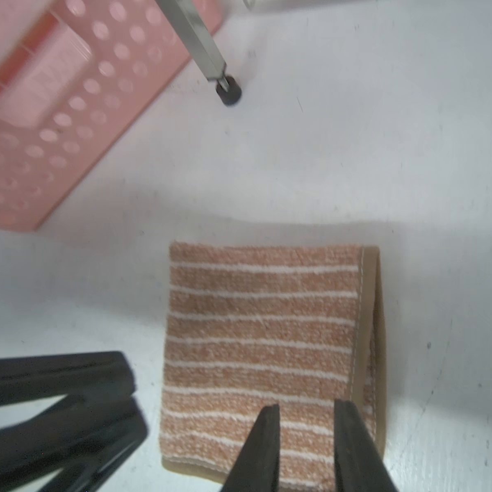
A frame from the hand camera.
What is the remaining forward travel for the fingers to reach the pink basket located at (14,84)? Reply in plain English. 118 millimeters in the pointing direction.
I need to center on the pink basket. Shift left or right? Reply in plain English. Looks like left.
What's the camera depth reading for the striped cloth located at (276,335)? Reply in plain English. Its depth is about 163 millimeters.
